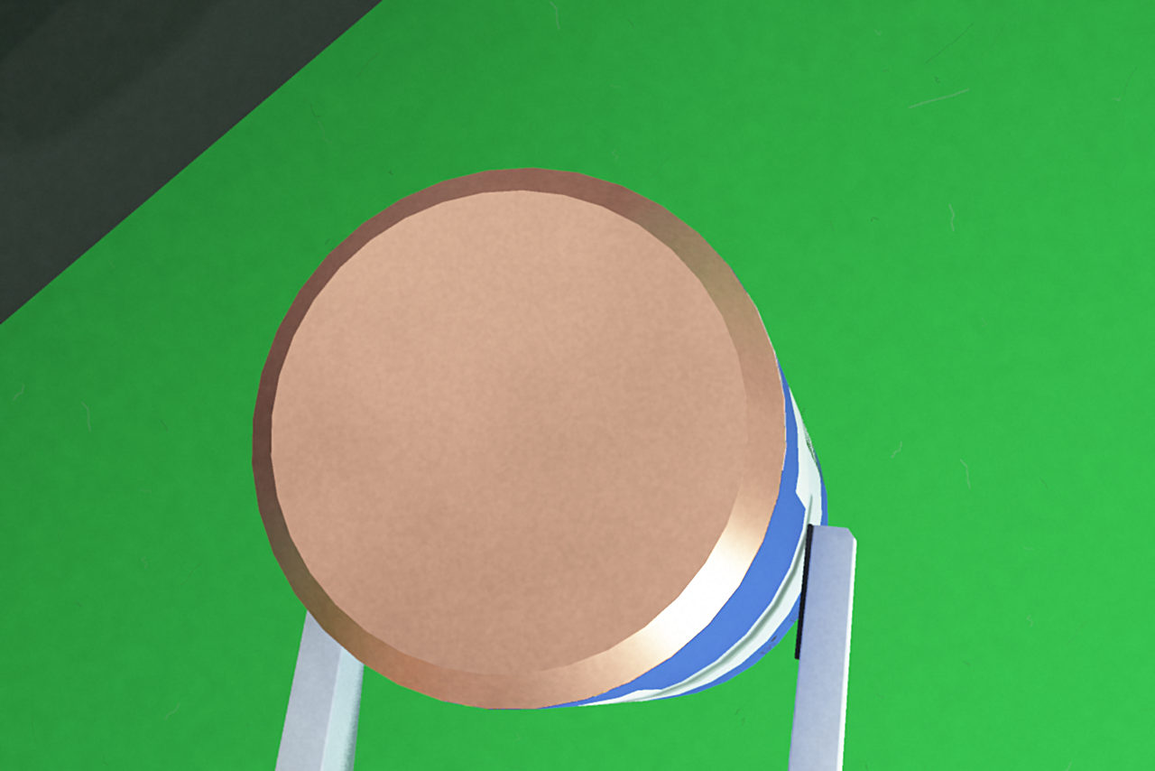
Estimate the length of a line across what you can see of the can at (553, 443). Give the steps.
Actual size ~ 6.5 cm
Endpoints: (275, 557), (774, 353)
Size in pixels = sqrt((774 - 275)**2 + (557 - 353)**2) = 539 px
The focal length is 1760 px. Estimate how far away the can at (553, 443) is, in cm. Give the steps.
Distance = focal length * actual size / size in pixels = 1760 * 6.5 / 539 = 21.2 cm
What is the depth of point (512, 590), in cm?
20.6
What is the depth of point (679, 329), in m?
0.21
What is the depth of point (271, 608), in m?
0.50
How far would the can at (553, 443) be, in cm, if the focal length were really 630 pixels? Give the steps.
Distance = focal length * actual size / size in pixels = 630 * 6.5 / 539 = 7.6 cm
